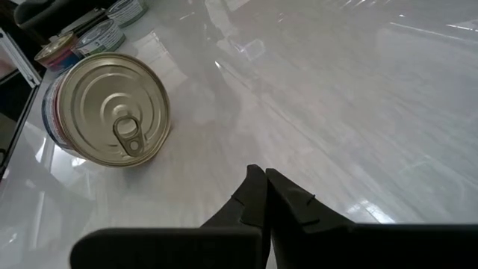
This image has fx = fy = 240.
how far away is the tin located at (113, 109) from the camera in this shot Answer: 17.4 cm
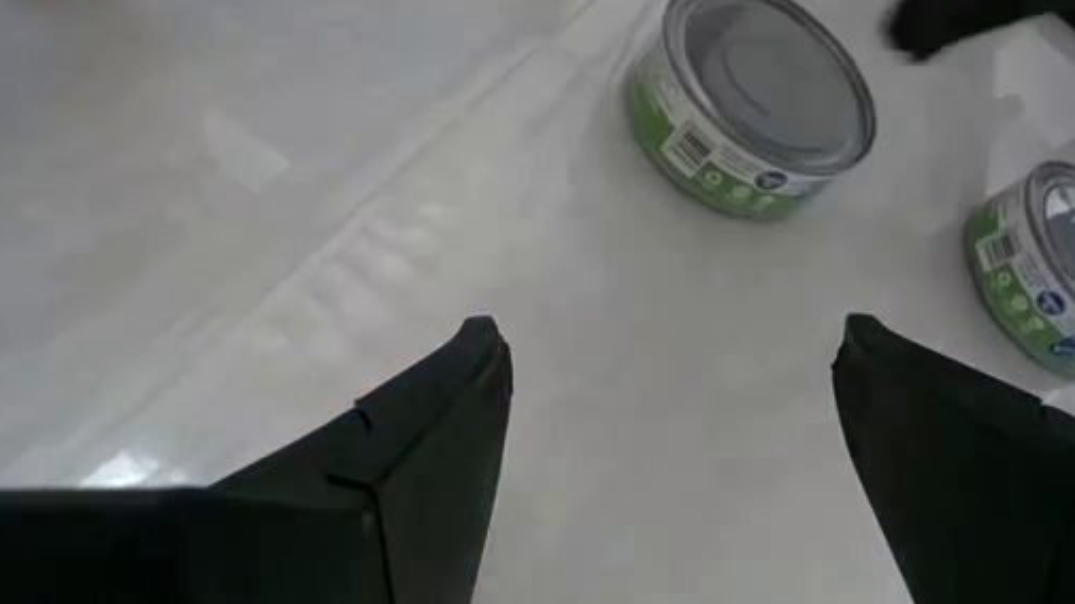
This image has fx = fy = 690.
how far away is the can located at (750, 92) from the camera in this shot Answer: 22.5 cm
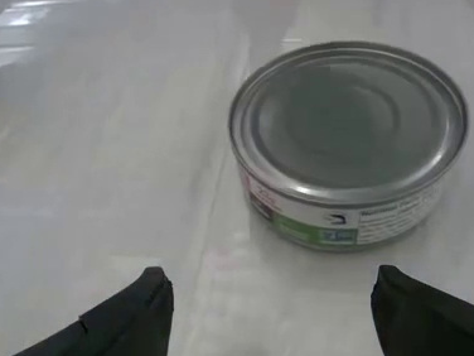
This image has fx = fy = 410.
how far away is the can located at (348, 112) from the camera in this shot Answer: 15.1 cm
